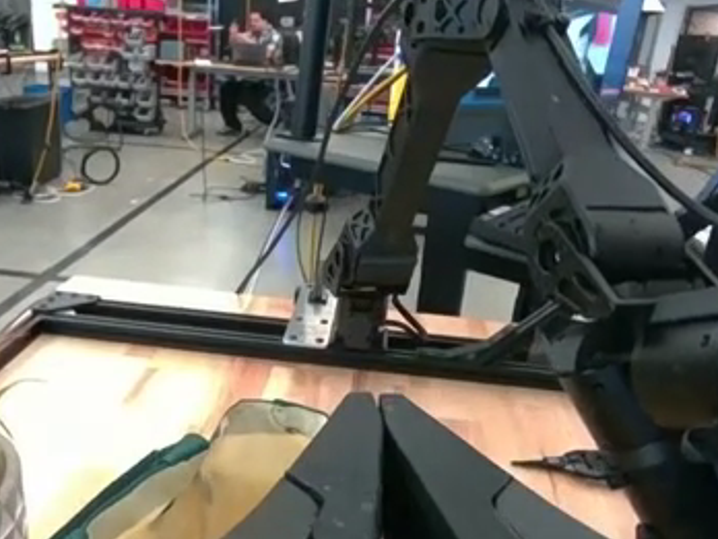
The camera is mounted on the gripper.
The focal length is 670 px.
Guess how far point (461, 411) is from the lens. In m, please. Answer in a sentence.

Point (461, 411) lies at roughly 0.67 m from the camera.

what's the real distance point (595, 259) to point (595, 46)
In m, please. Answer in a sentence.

The 3D distance between point (595, 259) and point (595, 46) comes to 1.07 m.

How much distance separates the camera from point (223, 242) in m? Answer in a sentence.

From the lens, point (223, 242) is about 3.53 m away.

